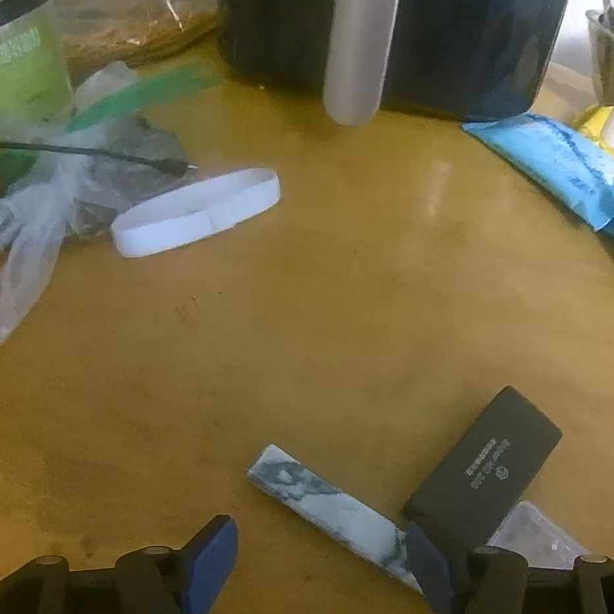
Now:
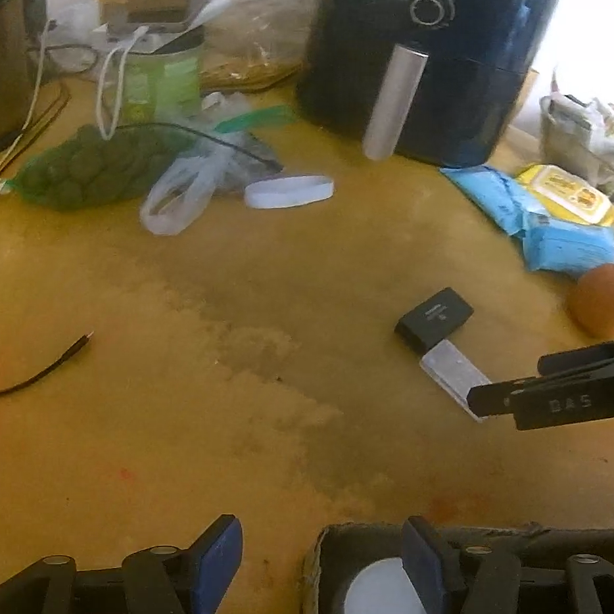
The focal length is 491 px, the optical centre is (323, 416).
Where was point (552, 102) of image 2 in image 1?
[612, 13]
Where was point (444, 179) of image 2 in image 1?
[473, 142]
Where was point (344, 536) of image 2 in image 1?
out of view
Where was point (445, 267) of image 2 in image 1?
[501, 314]
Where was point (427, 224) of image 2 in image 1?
[459, 228]
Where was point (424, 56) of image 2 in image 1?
out of view
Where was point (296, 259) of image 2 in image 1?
[210, 356]
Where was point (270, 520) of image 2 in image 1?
out of view
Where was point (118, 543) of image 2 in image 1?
out of view
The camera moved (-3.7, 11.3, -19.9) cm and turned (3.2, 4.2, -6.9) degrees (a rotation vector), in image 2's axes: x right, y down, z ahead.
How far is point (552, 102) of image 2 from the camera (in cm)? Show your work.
In image 1: (612, 13)
Lens distortion: too large to triangulate
Estimated depth ≈ 46.8 cm
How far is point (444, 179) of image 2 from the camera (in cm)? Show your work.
In image 1: (473, 142)
Lens distortion: too large to triangulate
Estimated depth ≈ 51.1 cm
